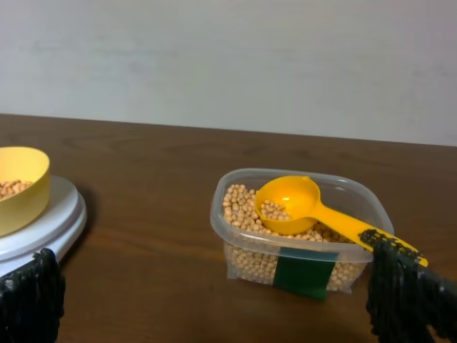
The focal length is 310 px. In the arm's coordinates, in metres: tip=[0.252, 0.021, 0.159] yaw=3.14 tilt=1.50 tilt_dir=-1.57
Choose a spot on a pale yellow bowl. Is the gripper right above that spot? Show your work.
Pale yellow bowl: pixel (1, 165)
Going straight down, the gripper lands: below the image
Error right in the image ~ -0.235 m
Error up in the image ~ 0.238 m
Image right, in the arm's axes = (cos(yaw), sin(yaw)) = (cos(3.14), sin(3.14)) = (-1.000, 0.002)
Image up, in the arm's axes = (-sin(yaw), cos(yaw)) = (-0.002, -1.000)
Move = error right * image right + error up * image up = -0.235 * (-1.000, 0.002) + 0.238 * (-0.002, -1.000) = (0.235, -0.238) m
New position = tip + move = (0.252, 0.021) + (0.235, -0.238) = (0.487, -0.217) m
Length of the move = sqrt(0.235**2 + (-0.238)**2) = 0.334 m
Lined up (within 0.02 m)? 0.334 >= 0.02, so no
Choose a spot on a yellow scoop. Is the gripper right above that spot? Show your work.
Yellow scoop: pixel (291, 191)
Going straight down, the gripper lands: below the image
Error right in the image ~ 0.086 m
Error up in the image ~ 0.209 m
Image right, in the arm's axes = (cos(yaw), sin(yaw)) = (cos(3.14), sin(3.14)) = (-1.000, 0.002)
Image up, in the arm's axes = (-sin(yaw), cos(yaw)) = (-0.002, -1.000)
Move = error right * image right + error up * image up = 0.086 * (-1.000, 0.002) + 0.209 * (-0.002, -1.000) = (-0.086, -0.209) m
New position = tip + move = (0.252, 0.021) + (-0.086, -0.209) = (0.166, -0.188) m
Length of the move = sqrt((-0.086)**2 + (-0.209)**2) = 0.226 m
Lined up (within 0.02 m)? 0.226 >= 0.02, so no
